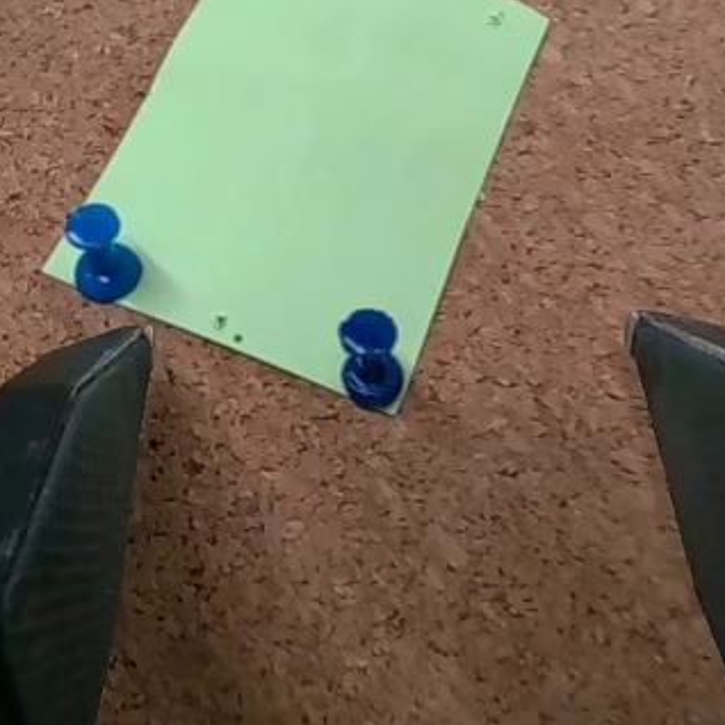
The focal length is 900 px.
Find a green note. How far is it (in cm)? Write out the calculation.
Position in the image: (308, 156)
Edges: (149, 87), (469, 213)
Apparent span = √((469 − 149)² + (213 − 87)²) = 344 px
Real span ≈ 5.0 cm
Distance from the camera = focal length × real span / apparent span = 900 × 5.0 / 344 = 13.1 cm
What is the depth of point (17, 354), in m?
0.110
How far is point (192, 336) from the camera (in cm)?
11.2
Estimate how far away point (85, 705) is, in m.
0.075
